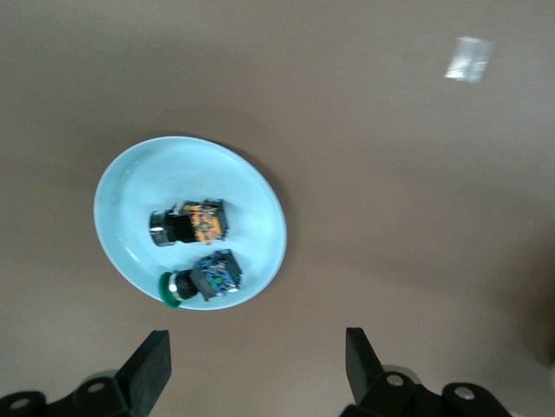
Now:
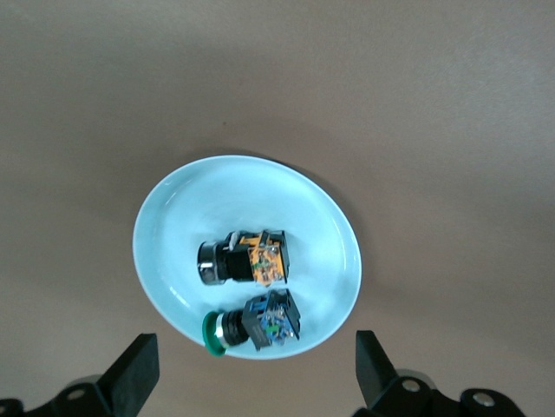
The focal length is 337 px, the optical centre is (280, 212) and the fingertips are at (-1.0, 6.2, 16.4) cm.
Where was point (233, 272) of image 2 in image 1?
[180, 234]
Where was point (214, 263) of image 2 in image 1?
[164, 227]
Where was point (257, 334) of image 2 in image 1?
[203, 286]
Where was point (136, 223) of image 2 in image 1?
[96, 195]
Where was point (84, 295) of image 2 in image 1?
[54, 265]
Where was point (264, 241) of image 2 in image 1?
[204, 207]
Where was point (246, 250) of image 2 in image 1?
[188, 214]
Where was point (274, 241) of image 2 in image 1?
[212, 207]
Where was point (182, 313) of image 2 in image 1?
[140, 273]
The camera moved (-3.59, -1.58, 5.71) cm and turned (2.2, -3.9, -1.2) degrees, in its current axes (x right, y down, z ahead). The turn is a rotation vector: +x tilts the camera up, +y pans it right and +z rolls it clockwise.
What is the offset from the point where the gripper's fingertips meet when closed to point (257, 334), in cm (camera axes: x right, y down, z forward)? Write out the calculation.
In image 1: (203, 286)
Lens distortion: small
Without the rotation = (203, 286) rotated by (-2.2, 3.9, 1.2) degrees = (225, 297)
Shift in y = 297 - 334 = -37 px
Pixels from centre = 297 - 212 = 85 px
Depth = (focal length · move down - pixels from centre · move ahead) / shift = (337 · (-1.58) - 85 · 5.71) / (-37) = (-532.46 - 485.35) / (-37) = -1017.81 / (-37) = 27.5 cm
Right of the camera = (x - centre x) · depth / focal length = (257 - 280) · 27.5 / 337 = -1.9 cm
Down from the camera = (y - centre y) · depth / focal length = (334 - 212) · 27.5 / 337 = 10.0 cm
Offset = (right, down, depth) - fingertips = (-1.9, 10.0, 27.5) - (-1.0, 6.2, 16.4) = (-0.9, 3.8, 11.1) cm
Between the fingers? no
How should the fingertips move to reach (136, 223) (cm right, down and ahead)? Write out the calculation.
In image 1: (96, 195)
Lens distortion: small
Without the rotation = (96, 195) rotated by (-2.2, 3.9, 1.2) degrees = (125, 205)
Shift in y = 205 - 223 = -18 px
Pixels from centre = 205 - 212 = -7 px
Depth = (focal length · move down - pixels from centre · move ahead) / shift = (337 · (-1.58) - (-7) · 5.71) / (-18) = (-532.46 - (-39.97)) / (-18) = -492.49 / (-18) = 27.4 cm
Right of the camera = (x - centre x) · depth / focal length = (136 - 280) · 27.4 / 337 = -11.7 cm
Down from the camera = (y - centre y) · depth / focal length = (223 - 212) · 27.4 / 337 = 0.9 cm
Offset = (right, down, depth) - fingertips = (-11.7, 0.9, 27.4) - (-1.0, 6.2, 16.4) = (-10.7, -5.3, 11.0) cm
Between the fingers? no
